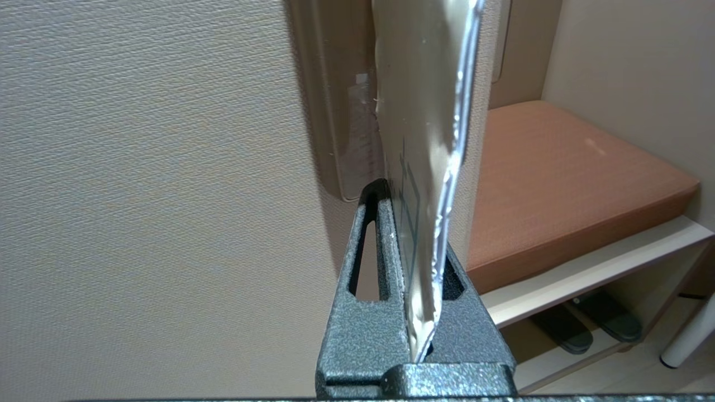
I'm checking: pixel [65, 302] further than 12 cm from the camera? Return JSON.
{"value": true}
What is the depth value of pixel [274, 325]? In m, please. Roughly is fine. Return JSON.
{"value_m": 0.23}
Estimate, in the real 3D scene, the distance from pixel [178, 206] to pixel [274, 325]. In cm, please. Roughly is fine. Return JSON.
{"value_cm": 10}
